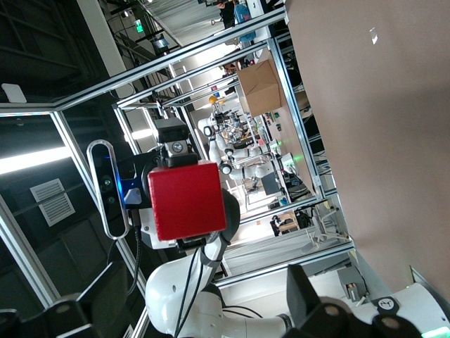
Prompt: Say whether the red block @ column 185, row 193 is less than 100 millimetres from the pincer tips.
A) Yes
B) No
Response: A)

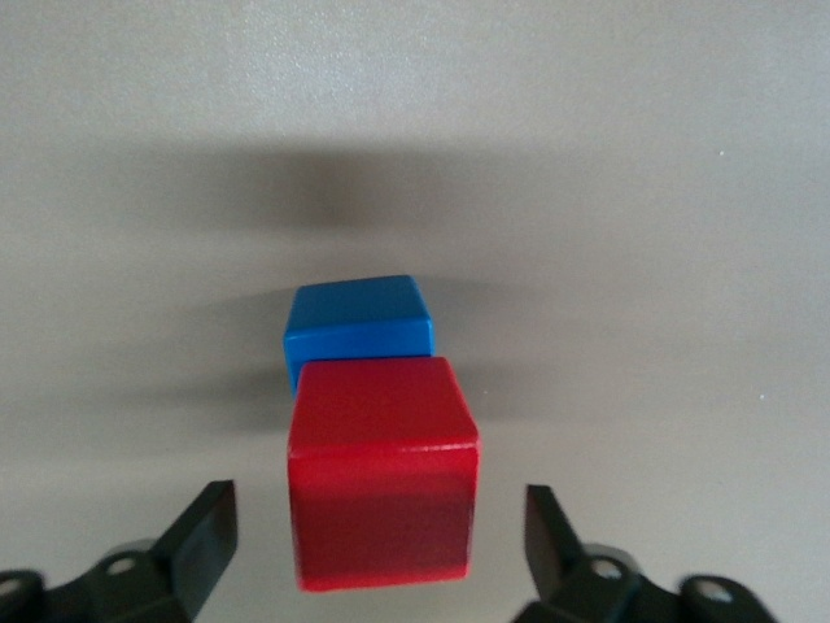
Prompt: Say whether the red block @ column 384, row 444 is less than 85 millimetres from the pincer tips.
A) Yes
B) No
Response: A)

